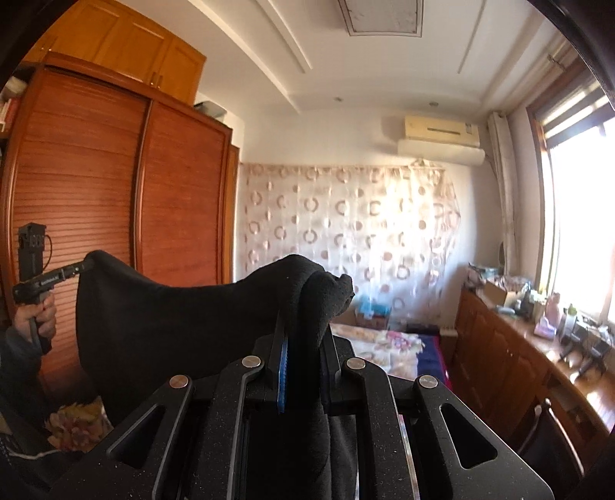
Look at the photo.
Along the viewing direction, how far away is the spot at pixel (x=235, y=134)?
around 7.9 ft
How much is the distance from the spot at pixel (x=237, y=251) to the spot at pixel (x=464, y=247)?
around 7.9 ft
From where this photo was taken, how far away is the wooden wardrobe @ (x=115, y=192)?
around 2.7 ft
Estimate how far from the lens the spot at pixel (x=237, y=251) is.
around 8.7 ft
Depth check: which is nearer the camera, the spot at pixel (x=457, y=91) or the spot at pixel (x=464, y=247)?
the spot at pixel (x=457, y=91)
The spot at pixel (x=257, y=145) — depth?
around 8.1 ft
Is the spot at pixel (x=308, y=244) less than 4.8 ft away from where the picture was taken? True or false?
false
